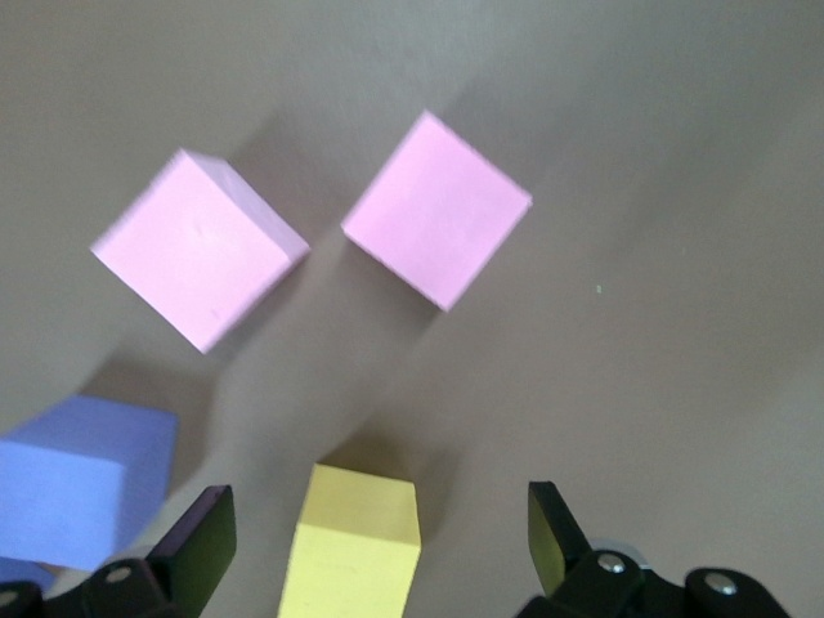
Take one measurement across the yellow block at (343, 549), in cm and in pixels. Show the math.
Physical span ≈ 6.1 cm
Edge pixels: (294, 539), (416, 564)
Span in pixels = sqrt((416 - 294)^2 + (564 - 539)^2) = 125 px
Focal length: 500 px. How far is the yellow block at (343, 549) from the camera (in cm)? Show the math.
Depth = focal length * physical span / span in pixels = 500 * 6.1 / 125 = 24.4 cm
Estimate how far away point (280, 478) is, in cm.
30.1
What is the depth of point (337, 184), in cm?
26.9
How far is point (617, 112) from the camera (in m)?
0.269
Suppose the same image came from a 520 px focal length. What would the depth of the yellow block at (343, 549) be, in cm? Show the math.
Depth = focal length * physical span / span in pixels = 520 * 6.1 / 125 = 25.4 cm
